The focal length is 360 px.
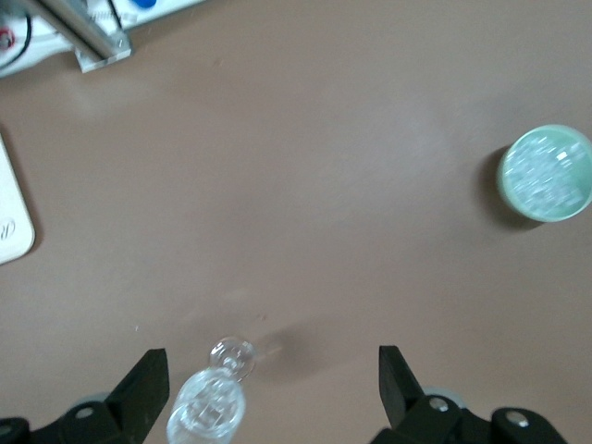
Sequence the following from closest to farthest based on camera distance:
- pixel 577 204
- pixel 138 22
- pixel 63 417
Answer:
pixel 63 417, pixel 577 204, pixel 138 22

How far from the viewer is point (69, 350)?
54.8cm

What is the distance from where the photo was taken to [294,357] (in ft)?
1.805

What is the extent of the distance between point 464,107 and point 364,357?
419 millimetres

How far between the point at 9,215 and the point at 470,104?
0.735 m

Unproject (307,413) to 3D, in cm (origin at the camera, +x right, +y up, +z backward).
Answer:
(1.5, -29.3, -55.0)

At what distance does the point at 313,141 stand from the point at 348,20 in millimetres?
198

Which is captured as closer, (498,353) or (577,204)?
(577,204)

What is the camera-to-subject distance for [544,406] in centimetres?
55.4

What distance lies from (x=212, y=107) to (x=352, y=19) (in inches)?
10.24

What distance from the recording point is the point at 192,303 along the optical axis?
1.805 ft

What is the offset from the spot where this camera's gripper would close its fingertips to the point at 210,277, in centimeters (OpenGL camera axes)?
(-12.4, -2.3, -38.7)

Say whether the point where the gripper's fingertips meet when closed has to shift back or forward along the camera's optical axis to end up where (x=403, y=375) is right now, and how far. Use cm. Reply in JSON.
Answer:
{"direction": "back", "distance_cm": 4.2}

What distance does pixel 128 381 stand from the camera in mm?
121

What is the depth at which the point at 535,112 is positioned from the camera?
1.828ft

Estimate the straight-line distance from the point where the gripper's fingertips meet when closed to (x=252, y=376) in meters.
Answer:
0.428

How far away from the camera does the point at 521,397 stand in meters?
0.553

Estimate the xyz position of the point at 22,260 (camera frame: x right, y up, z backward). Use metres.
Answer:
(-0.426, -0.057, -0.549)

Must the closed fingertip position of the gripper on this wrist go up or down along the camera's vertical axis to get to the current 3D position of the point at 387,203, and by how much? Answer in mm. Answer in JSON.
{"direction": "up", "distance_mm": 90}

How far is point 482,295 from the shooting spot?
553 mm

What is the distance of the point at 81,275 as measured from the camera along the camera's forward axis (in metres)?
0.549

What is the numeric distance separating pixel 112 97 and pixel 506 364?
74.3cm

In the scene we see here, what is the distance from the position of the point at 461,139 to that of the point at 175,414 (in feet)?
1.770

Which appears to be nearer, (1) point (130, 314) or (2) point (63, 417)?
(2) point (63, 417)

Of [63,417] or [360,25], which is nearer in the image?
[63,417]

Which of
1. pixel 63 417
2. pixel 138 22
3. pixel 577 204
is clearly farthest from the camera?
pixel 138 22

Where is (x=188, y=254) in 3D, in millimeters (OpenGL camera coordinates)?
(-169, -48, -551)
